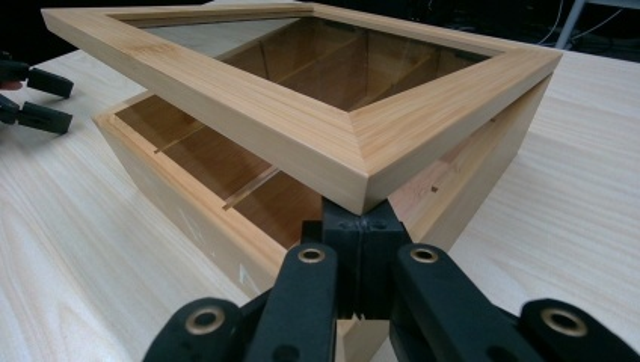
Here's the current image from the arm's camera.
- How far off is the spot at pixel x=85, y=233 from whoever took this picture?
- Approx. 25.4cm
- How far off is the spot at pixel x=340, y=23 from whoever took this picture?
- Approx. 30.2cm
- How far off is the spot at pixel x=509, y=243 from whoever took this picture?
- Approx. 21.6cm
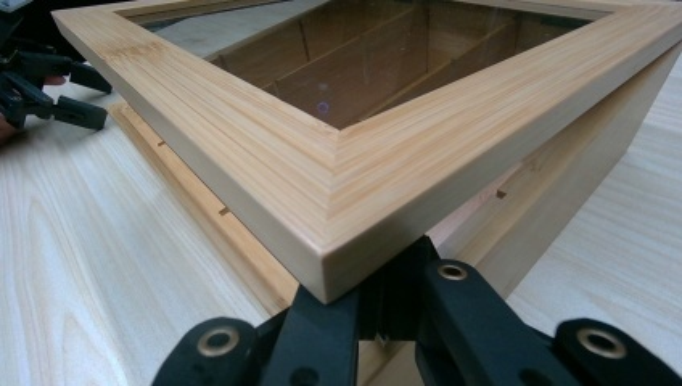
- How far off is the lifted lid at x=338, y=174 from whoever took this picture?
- Approx. 7.1cm
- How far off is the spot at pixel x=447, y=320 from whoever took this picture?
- Approx. 6.1cm
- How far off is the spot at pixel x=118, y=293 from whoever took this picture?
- Approx. 20.9cm
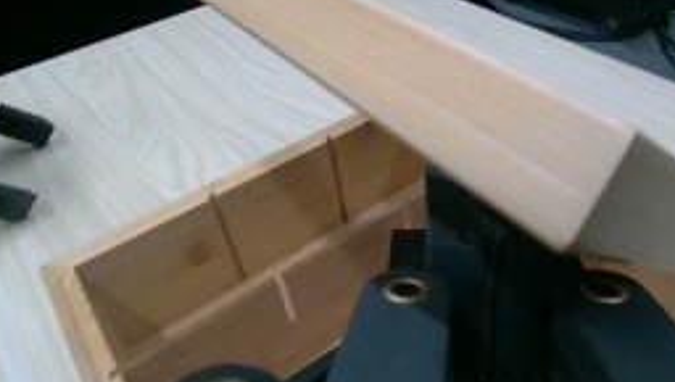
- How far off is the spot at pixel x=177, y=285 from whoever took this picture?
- Approx. 32.0cm
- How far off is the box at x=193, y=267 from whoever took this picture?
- Approx. 31.8cm
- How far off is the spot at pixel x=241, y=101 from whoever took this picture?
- Approx. 51.7cm
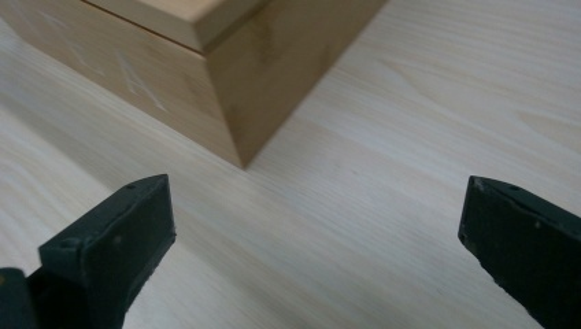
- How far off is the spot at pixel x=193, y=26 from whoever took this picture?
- Approx. 9.0cm
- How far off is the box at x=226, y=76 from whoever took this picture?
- Approx. 11.4cm
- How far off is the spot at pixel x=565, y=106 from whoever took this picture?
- Approx. 17.3cm
